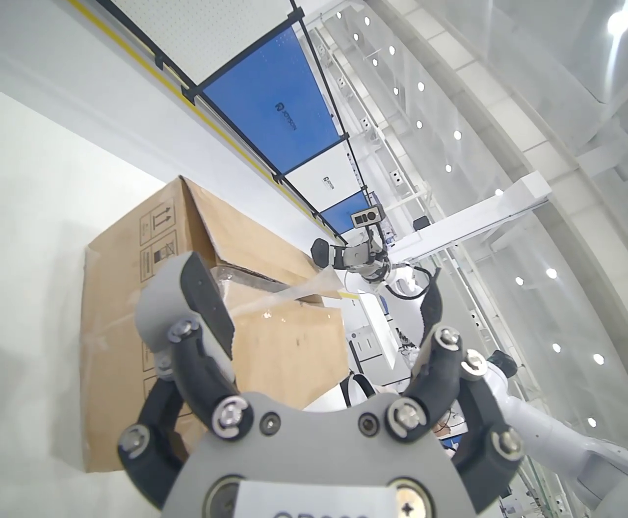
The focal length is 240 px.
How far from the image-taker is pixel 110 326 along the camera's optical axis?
0.206 metres

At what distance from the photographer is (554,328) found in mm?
4843

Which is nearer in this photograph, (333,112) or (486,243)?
(333,112)

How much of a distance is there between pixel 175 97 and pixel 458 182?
20.468ft

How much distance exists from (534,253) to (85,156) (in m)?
6.761

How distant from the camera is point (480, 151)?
4.938m

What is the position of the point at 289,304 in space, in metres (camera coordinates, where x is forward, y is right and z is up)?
(0.293, -0.036, -0.057)

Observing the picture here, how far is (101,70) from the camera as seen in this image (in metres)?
1.184

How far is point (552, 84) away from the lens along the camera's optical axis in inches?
136.16

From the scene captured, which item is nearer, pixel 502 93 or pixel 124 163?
pixel 124 163

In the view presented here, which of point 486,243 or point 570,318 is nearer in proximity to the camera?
point 570,318

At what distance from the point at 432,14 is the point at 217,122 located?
599.8cm

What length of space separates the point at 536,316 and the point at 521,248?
64.84 inches

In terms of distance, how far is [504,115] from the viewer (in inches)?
166.32

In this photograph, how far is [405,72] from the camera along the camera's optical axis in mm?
5577

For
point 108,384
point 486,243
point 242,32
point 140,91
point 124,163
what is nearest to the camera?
point 108,384

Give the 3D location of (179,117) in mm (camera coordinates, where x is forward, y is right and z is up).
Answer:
(1720, -1061, 1076)

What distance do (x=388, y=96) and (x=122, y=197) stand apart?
7921 mm

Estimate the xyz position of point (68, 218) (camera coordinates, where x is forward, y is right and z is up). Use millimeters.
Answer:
(260, -297, 49)

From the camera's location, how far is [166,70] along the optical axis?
1.763m

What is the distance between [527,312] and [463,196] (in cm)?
318.4

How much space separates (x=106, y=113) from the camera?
44.72 inches

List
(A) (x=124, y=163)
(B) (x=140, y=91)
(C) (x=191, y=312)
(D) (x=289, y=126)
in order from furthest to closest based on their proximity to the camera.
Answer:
(D) (x=289, y=126), (B) (x=140, y=91), (A) (x=124, y=163), (C) (x=191, y=312)
